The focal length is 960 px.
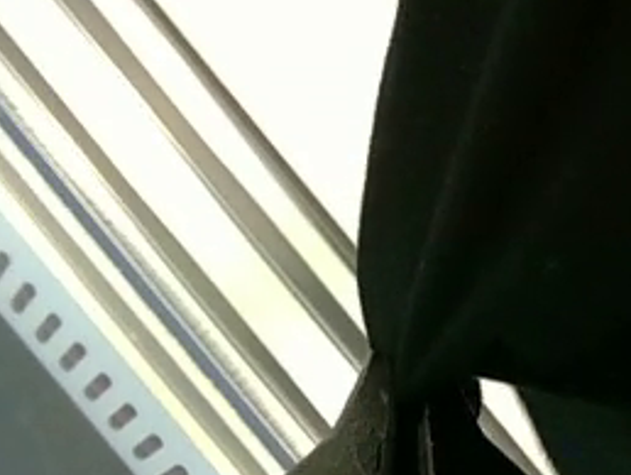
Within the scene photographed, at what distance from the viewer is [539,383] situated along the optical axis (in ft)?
0.55

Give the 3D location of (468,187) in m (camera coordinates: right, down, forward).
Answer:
(0.025, -0.008, 0.153)

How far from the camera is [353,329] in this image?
0.21m

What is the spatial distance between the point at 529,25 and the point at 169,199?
4.22 inches

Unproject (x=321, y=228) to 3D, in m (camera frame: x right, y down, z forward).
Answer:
(0.002, -0.002, 0.202)

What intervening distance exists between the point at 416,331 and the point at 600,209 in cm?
3.8

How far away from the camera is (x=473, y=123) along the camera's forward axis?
0.505 ft

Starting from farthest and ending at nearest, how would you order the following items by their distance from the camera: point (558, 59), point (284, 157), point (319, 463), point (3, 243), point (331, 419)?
point (3, 243), point (331, 419), point (284, 157), point (558, 59), point (319, 463)

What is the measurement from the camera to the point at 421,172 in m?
0.17

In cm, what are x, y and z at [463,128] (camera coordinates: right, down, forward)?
(2.5, -1.8, 15.8)

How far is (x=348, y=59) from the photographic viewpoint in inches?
6.99

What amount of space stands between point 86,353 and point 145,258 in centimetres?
5.2

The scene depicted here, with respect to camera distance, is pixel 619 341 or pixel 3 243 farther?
pixel 3 243

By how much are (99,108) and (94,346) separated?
7.8 centimetres

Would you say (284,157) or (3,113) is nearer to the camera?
(284,157)

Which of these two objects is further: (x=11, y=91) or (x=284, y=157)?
(x=11, y=91)

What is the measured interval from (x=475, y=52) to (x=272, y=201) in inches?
2.60

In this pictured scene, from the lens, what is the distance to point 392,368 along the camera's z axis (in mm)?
139

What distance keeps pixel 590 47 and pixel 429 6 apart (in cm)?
2.9

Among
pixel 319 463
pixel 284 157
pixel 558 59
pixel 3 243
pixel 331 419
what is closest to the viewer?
pixel 319 463

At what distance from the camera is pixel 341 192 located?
19.5cm

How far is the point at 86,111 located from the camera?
0.23m

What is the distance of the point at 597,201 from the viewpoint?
0.501 ft
